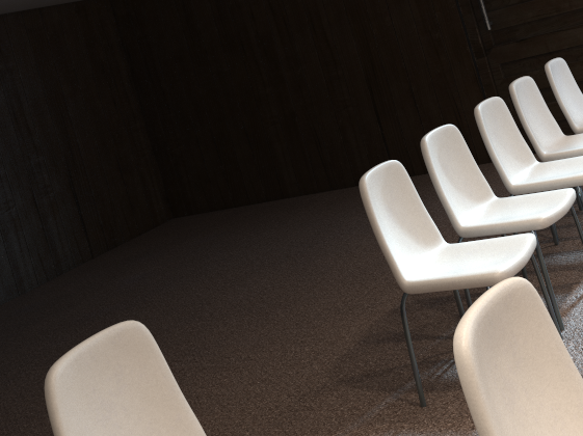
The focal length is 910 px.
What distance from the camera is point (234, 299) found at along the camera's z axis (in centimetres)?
613

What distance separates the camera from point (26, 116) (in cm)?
867

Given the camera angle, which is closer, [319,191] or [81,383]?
[81,383]

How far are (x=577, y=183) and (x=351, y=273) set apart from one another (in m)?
1.82

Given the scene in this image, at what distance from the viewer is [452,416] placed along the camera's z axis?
357cm

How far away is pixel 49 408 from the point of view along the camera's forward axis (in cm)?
244

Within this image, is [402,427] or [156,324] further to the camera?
[156,324]

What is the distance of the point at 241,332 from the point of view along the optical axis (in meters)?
5.40

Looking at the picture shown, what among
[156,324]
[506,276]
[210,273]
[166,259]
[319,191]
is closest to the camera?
[506,276]

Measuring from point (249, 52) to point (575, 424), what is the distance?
23.4 feet

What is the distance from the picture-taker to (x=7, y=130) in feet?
27.9

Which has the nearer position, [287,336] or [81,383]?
[81,383]

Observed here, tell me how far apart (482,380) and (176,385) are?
1.18 metres

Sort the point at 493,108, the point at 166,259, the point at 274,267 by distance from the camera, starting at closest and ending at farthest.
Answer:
1. the point at 493,108
2. the point at 274,267
3. the point at 166,259

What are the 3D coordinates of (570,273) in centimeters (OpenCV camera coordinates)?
(138, 28, 459)

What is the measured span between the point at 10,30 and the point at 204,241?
8.87ft

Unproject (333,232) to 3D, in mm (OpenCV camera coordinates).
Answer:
(316, 100, 7086)

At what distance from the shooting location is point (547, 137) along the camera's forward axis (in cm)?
530

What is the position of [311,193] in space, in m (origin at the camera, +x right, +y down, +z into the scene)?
(0.19, -0.23, 8.91)

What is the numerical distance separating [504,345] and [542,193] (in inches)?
97.7

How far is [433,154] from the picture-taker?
425cm

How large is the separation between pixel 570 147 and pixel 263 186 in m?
4.47

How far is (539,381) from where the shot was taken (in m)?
2.00
